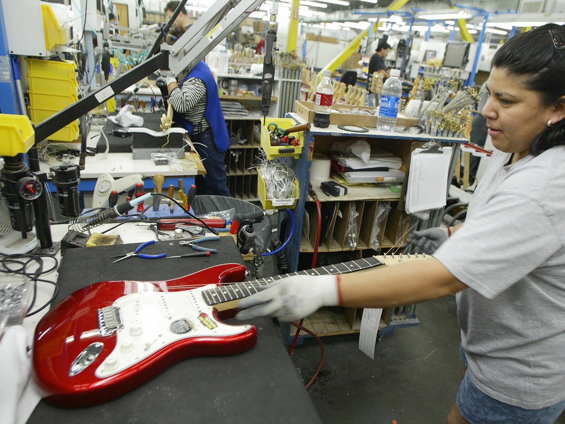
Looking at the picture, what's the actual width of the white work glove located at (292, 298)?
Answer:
3.5 inches
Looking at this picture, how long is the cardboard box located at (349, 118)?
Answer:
20.4 inches
